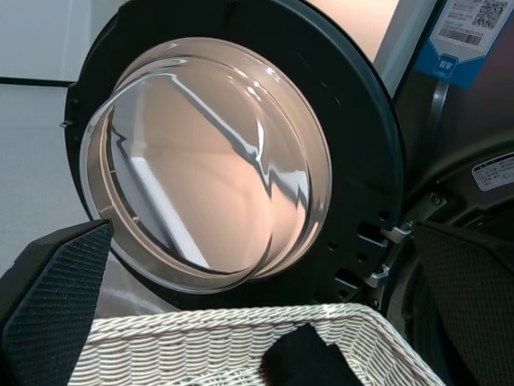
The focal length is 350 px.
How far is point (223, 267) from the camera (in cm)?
40.9
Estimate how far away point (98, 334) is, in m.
0.267
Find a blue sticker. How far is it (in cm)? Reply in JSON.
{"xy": [468, 23], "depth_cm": 30.4}
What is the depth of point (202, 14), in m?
0.345
